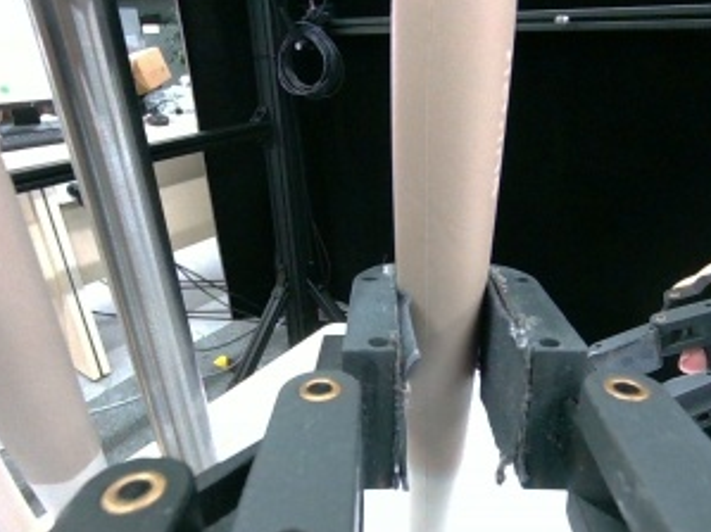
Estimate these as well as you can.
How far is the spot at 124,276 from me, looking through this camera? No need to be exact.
about 15 centimetres
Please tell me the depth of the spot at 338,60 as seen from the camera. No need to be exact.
about 128 centimetres
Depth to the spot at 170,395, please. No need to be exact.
about 16 centimetres
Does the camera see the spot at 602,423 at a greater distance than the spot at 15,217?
no
